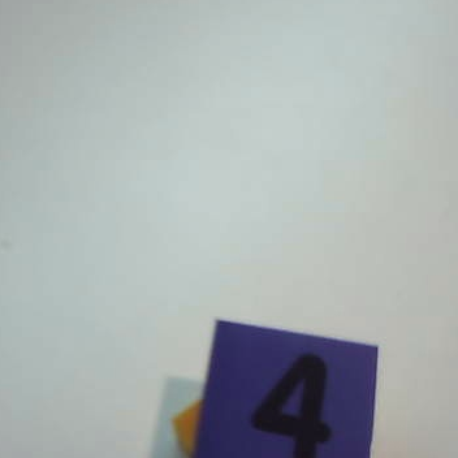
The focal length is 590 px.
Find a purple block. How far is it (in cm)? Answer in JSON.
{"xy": [286, 423], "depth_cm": 16.9}
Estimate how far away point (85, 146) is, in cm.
30.7
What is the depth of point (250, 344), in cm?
17.7
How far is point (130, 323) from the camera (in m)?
0.275
